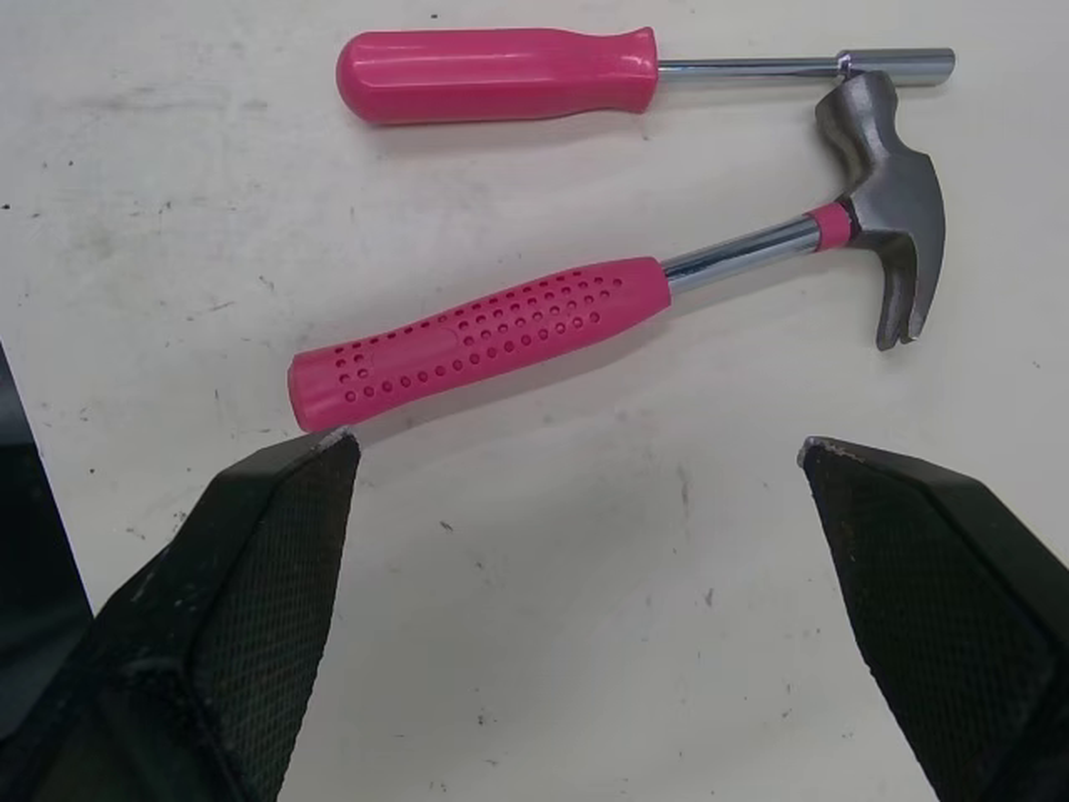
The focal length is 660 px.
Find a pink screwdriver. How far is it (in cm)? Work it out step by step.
Pixel: (521, 74)
Endpoints: (338, 78), (952, 68)
Span in pixels = sqrt((952 - 338)**2 + (78 - 68)**2) = 614 px
Actual span ~ 17.7 cm
Distance from the camera = focal length * actual span / span in pixels = 660 * 17.7 / 614 = 19.0 cm
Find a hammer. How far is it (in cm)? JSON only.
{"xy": [889, 213], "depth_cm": 17.8}
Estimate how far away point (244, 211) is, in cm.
18.5
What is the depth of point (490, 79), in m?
0.18
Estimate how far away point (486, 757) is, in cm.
17.0
